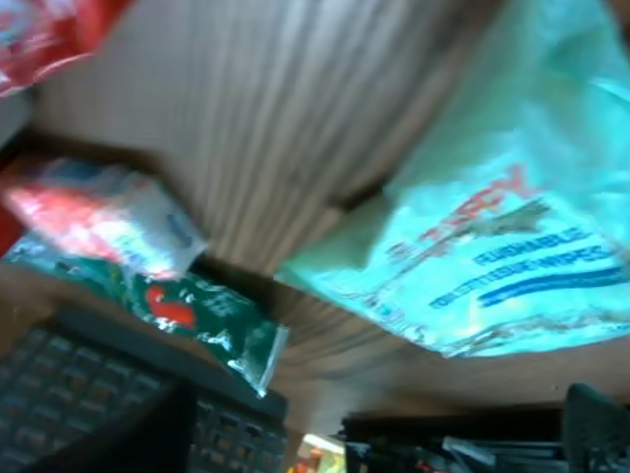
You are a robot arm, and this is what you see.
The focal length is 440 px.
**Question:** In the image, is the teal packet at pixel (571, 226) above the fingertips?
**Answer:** yes

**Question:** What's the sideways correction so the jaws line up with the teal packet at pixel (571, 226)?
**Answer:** 1.4 in right

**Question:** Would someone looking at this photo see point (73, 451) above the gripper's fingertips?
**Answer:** no

